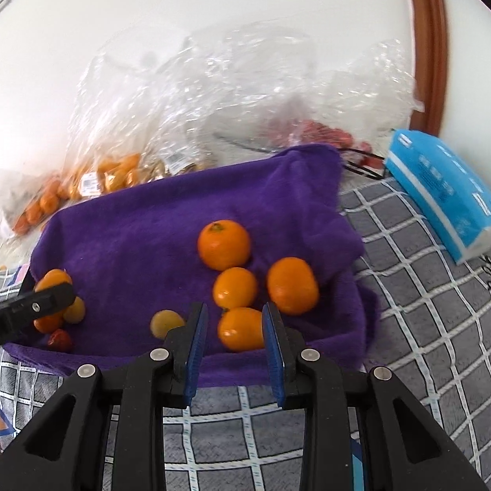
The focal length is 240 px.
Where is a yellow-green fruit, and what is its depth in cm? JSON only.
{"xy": [167, 319], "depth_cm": 16.7}
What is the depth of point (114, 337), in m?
0.18
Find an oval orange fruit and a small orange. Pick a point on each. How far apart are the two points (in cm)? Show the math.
Oval orange fruit: pixel (235, 287), depth ≈ 16.8 cm
Small orange: pixel (222, 241), depth ≈ 18.8 cm
Offset across the image ≈ 3.4 cm
Depth offset = 18.8 - 16.8 = 2.0 cm
Straight-line distance = sqrt(offset across the image^2 + depth offset^2) = sqrt(3.4^2 + 2.0^2) = 3.9 cm
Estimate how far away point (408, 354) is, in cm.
12.4
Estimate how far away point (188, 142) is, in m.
0.28
